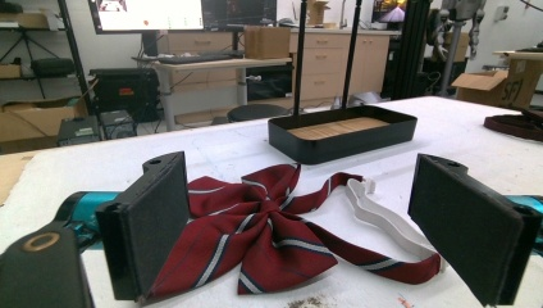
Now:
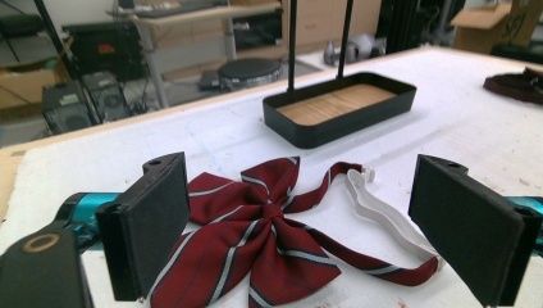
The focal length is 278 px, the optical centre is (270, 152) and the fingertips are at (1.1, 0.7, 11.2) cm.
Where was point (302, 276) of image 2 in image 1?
[297, 263]
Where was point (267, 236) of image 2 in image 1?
[262, 227]
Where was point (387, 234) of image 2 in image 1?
[387, 237]
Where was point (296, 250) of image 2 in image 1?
[292, 239]
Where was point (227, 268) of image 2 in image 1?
[218, 253]
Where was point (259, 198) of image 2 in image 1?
[258, 196]
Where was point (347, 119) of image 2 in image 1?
[349, 141]
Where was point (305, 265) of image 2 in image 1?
[300, 253]
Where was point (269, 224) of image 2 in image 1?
[266, 217]
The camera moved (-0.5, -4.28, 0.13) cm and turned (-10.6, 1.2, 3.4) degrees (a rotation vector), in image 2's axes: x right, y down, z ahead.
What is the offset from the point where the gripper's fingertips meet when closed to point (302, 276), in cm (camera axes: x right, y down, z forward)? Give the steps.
Match in image 1: (297, 263)
Lens distortion: small
Corrected for the turn = (297, 263) rotated by (10.6, -1.2, -3.4) degrees = (295, 205)
Parallax in y = 205 - 276 = -71 px
Pixels from centre = 205 - 152 = 53 px
Depth = (focal length * move down - pixels from centre * move ahead) / parallax = (278 * (-4.28) - 53 * 0.13) / (-71) = (-1189.84 - 6.89) / (-71) = -1196.73 / (-71) = 16.9 cm
Right of the camera = (x - centre x) * depth / focal length = (302 - 270) * 16.9 / 278 = 1.9 cm
Down from the camera = (y - centre y) * depth / focal length = (276 - 152) * 16.9 / 278 = 7.5 cm
Offset = (right, down, depth) - fingertips = (1.9, 7.5, 16.9) - (1.1, 0.7, 11.2) = (0.8, 6.8, 5.7) cm
If I closed now, would that point be between the fingertips? no
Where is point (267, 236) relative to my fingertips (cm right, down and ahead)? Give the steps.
Match in image 1: (262, 227)
Lens distortion: small
Corrected for the turn = (262, 227) rotated by (10.6, -1.2, -3.4) degrees = (259, 174)
Parallax in y = 174 - 236 = -62 px
Pixels from centre = 174 - 152 = 22 px
Depth = (focal length * move down - pixels from centre * move ahead) / parallax = (278 * (-4.28) - 22 * 0.13) / (-62) = (-1189.84 - 2.86) / (-62) = -1192.7 / (-62) = 19.2 cm
Right of the camera = (x - centre x) * depth / focal length = (267 - 270) * 19.2 / 278 = -0.2 cm
Down from the camera = (y - centre y) * depth / focal length = (236 - 152) * 19.2 / 278 = 5.8 cm
Offset = (right, down, depth) - fingertips = (-0.2, 5.8, 19.2) - (1.1, 0.7, 11.2) = (-1.3, 5.1, 8.0) cm
If I closed now, would that point be between the fingertips? no
